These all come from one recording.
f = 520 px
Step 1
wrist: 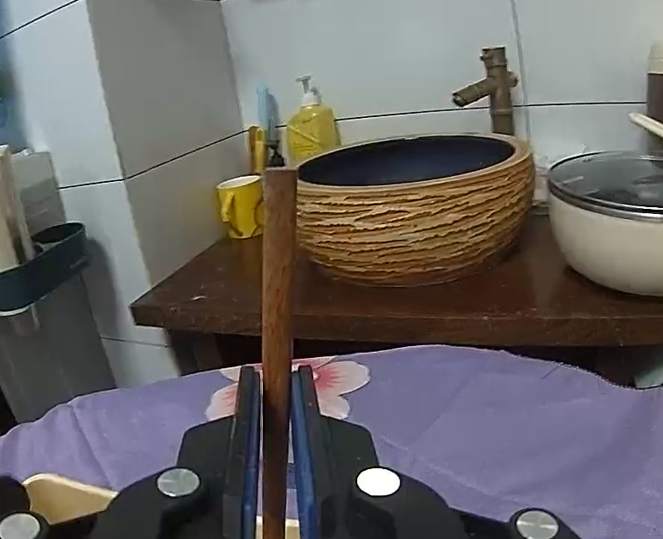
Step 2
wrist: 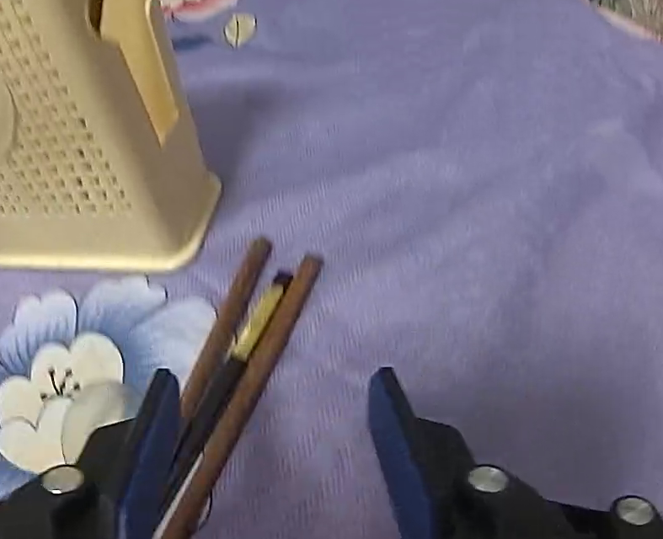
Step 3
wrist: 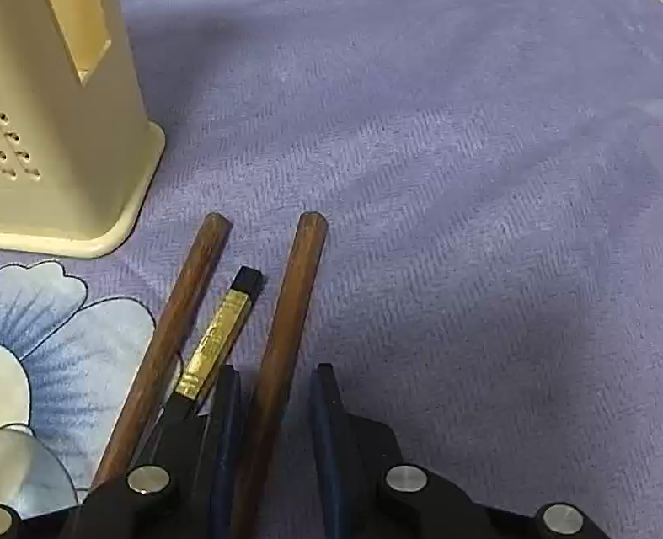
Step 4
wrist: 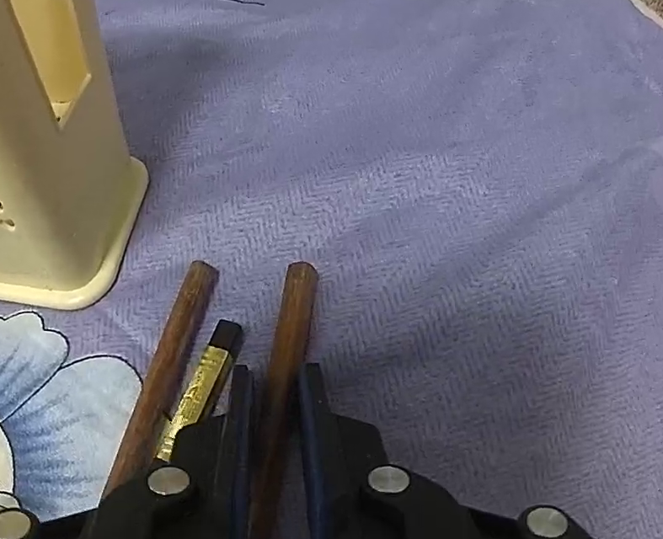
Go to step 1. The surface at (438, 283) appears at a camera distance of 0.673m.
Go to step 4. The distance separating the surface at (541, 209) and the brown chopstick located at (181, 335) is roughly 0.115m.
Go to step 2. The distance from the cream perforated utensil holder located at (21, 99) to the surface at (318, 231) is 0.130m.
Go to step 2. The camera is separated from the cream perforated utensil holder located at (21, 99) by 0.152m.
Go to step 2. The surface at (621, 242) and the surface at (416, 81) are 0.148m apart.
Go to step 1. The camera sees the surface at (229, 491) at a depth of 0.080m.
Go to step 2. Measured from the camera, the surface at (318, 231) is 0.219m away.
